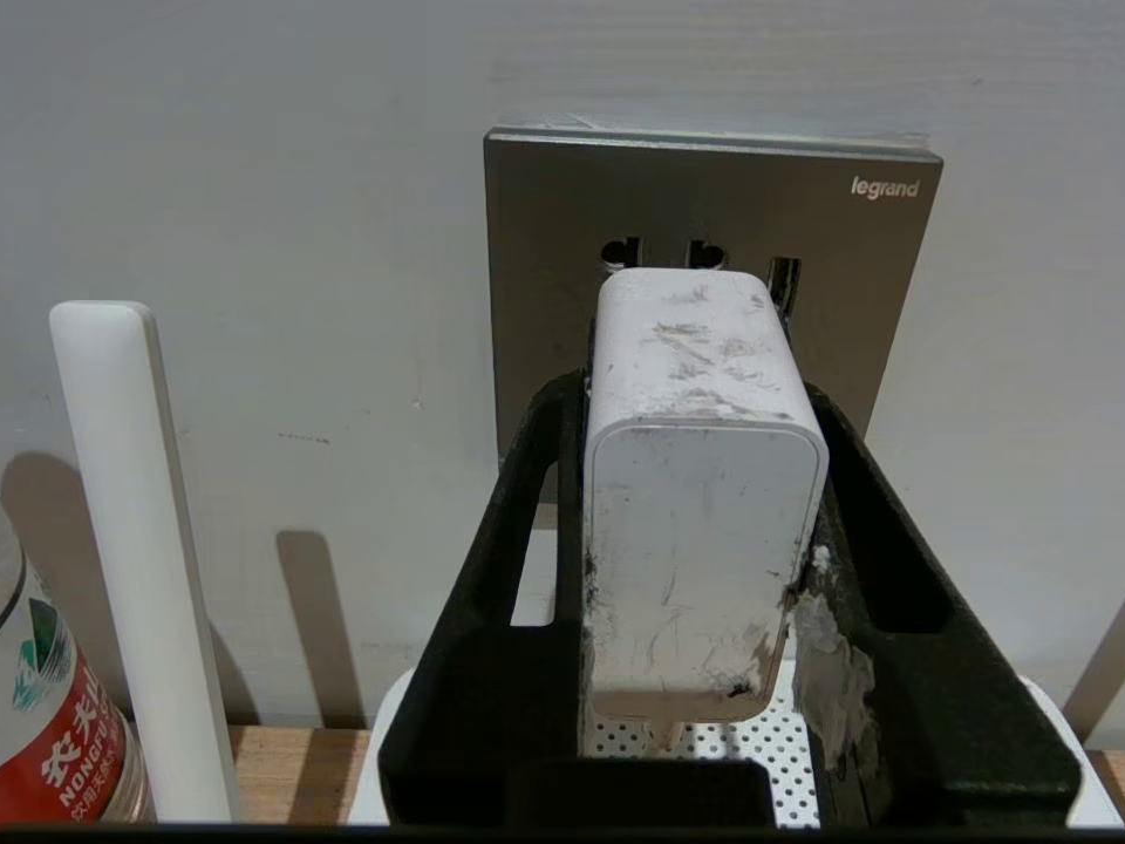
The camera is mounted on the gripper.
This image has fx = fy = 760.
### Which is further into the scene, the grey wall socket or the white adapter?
The grey wall socket is more distant.

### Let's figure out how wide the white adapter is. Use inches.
About 1.2 inches.

